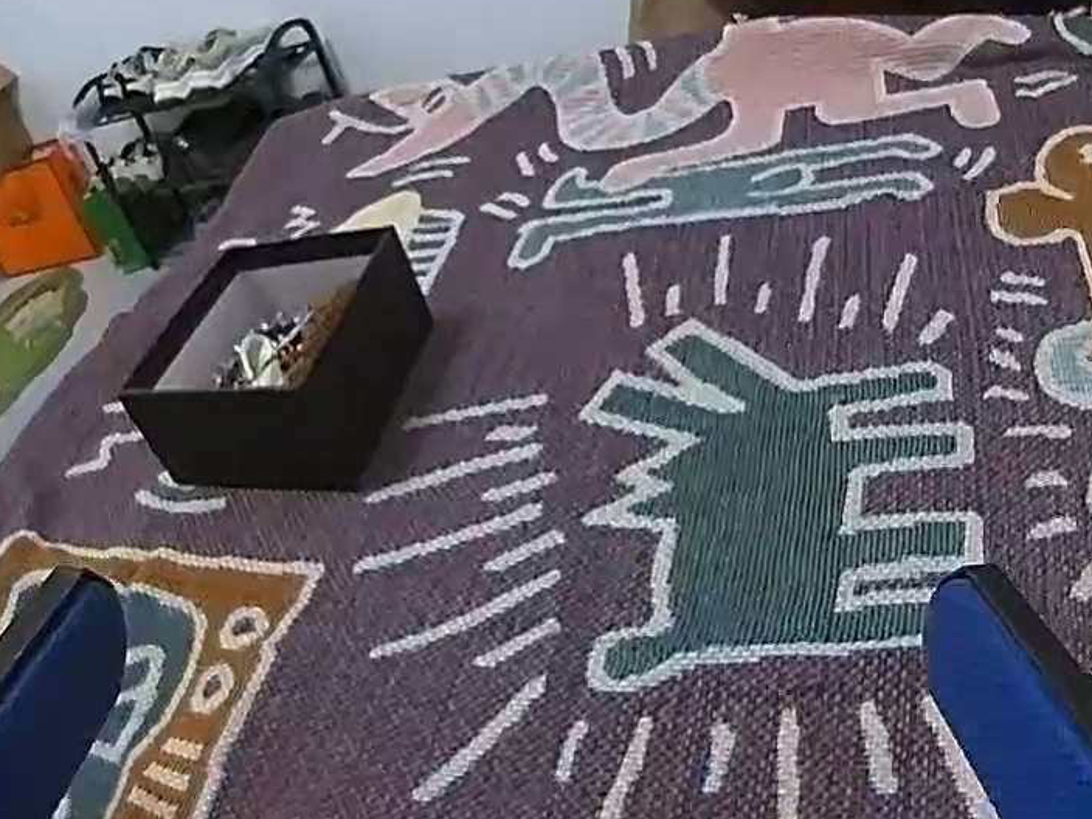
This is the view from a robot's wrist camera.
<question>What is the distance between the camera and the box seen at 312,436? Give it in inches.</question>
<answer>approximately 15 in</answer>
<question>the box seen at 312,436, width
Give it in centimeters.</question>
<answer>approximately 13 cm</answer>
